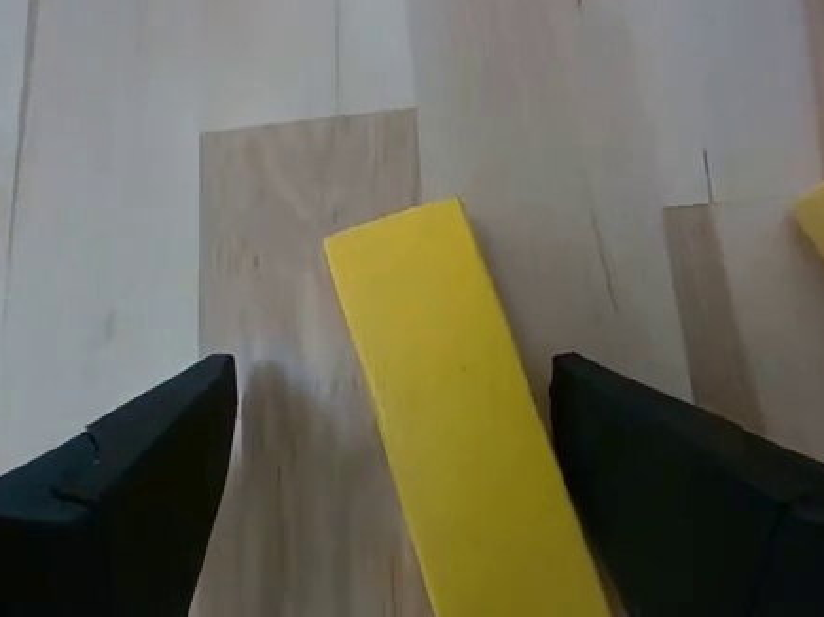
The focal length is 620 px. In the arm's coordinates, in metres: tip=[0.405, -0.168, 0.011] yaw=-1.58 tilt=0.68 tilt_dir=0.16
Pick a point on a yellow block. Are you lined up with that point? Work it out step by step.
Yellow block: at (459, 409)
Where the gripper would land if it went straight down: (392, 389)
Gap right in the picture: about 0.011 m
Gap up in the picture: about -0.006 m
Picture right, in the arm's axes = (cos(yaw), sin(yaw)) = (cos(-1.58), sin(-1.58)) = (-0.009, -1.000)
Picture up, in the arm's axes = (-sin(yaw), cos(yaw)) = (1.000, -0.009)
Move = gap right * picture right + gap up * picture up = 0.011 * (-0.009, -1.000) + (-0.006) * (1.000, -0.009) = (-0.006, -0.011) m
Goal = tip + move = (0.405, -0.168) + (-0.006, -0.011) = (0.399, -0.179) m
Length of the move = sqrt((-0.006)^2 + (-0.011)^2) = 0.013 m
Lined up (within 0.02 m)? 0.013 < 0.02, so yes
